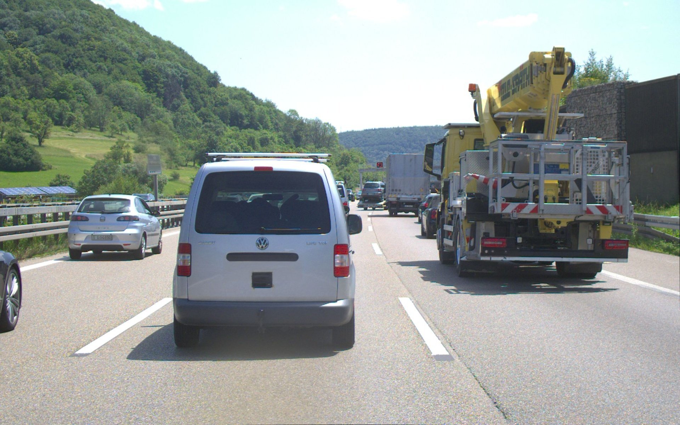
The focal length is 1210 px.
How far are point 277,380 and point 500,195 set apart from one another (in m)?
11.6

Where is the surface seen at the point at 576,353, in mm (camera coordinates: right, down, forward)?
(2271, 1377, 11525)

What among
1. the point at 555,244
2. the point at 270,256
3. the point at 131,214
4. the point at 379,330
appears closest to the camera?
the point at 270,256

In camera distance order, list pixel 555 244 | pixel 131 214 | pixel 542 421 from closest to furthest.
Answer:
pixel 542 421 → pixel 555 244 → pixel 131 214

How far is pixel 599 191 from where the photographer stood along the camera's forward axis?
18.3m

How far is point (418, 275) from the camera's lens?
2183 cm

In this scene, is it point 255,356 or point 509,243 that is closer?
point 255,356

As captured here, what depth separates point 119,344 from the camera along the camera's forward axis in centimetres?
1212

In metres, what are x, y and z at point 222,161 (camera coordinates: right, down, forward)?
(-1.19, -0.48, 12.52)

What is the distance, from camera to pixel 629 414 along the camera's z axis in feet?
27.6

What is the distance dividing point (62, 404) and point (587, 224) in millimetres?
13678

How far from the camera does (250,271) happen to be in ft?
35.4

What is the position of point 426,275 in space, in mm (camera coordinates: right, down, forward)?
(1591, 1207, 21834)

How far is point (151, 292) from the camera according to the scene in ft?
59.9

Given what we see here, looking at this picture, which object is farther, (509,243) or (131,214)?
(131,214)

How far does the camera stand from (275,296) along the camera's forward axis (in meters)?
10.8

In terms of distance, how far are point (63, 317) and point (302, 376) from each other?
5373 mm

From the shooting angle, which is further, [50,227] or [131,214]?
[50,227]

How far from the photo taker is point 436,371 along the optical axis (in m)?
10.3

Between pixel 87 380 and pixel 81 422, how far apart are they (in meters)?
1.82

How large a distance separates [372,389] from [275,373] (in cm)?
122

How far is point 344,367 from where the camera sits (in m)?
10.5

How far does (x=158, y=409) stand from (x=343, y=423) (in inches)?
54.1
